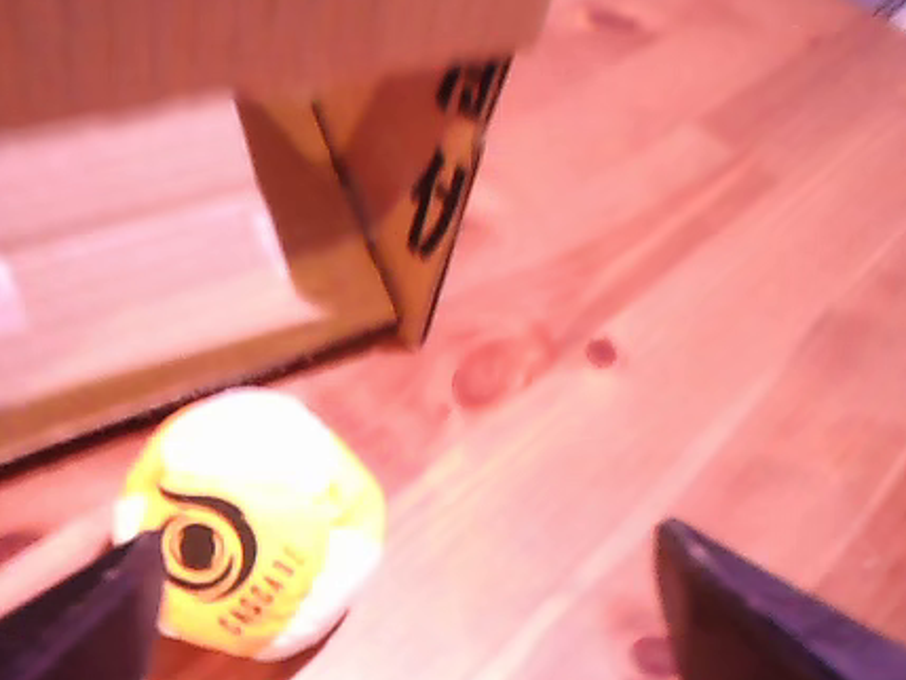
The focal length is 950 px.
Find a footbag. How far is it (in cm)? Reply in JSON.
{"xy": [250, 522], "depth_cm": 18.8}
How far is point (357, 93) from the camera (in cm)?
27.2
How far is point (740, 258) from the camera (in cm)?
35.5
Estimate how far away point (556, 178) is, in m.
0.369
